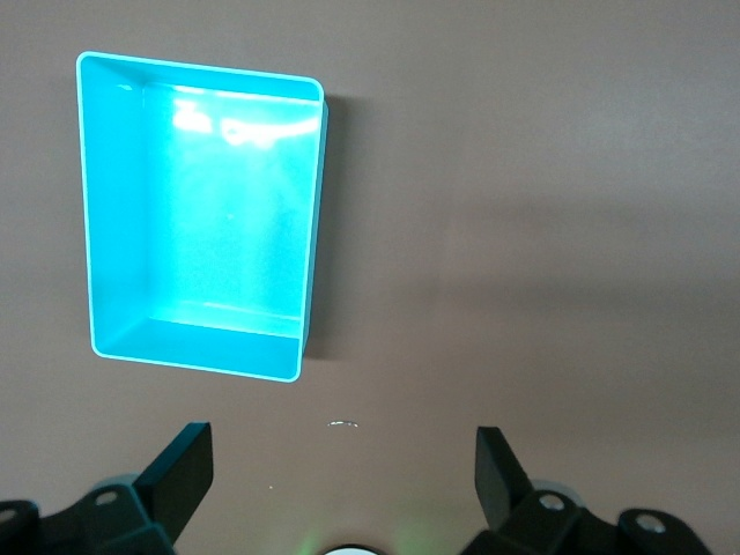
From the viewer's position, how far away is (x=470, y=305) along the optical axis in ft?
1.900

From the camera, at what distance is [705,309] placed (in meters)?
0.568

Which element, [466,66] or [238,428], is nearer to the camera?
[466,66]

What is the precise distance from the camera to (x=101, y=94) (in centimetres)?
45.7

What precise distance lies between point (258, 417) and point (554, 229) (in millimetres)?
473

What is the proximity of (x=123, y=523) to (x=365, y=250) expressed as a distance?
0.479m

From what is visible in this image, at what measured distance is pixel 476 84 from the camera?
1.665 feet

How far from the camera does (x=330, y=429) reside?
637mm

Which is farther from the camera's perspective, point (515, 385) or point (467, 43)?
point (515, 385)

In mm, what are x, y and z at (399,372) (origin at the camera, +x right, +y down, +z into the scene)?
(35, 123, 609)

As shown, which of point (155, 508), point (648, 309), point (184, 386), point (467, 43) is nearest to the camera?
point (155, 508)

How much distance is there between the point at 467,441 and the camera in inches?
24.94

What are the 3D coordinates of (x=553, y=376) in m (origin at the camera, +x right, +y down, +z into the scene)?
(0.242, 0.126, 0.601)

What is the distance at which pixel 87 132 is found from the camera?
1.453 feet

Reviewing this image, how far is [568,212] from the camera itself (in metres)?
0.542

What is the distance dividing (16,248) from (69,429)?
273mm

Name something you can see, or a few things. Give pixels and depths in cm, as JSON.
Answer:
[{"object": "bin", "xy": [197, 221], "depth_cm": 56.3}]

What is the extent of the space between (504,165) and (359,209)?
181mm
